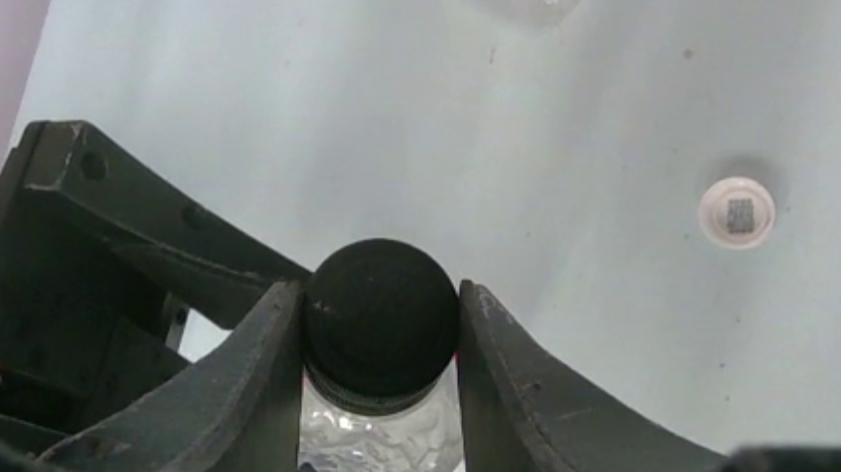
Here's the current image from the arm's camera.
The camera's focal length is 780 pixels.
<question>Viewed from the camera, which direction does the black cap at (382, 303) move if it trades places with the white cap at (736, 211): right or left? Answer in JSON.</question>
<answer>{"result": "right"}</answer>
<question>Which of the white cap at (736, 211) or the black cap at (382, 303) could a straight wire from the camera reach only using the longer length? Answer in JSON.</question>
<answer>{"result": "the white cap"}</answer>
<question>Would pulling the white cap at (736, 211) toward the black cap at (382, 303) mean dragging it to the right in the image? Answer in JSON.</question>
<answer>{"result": "no"}</answer>
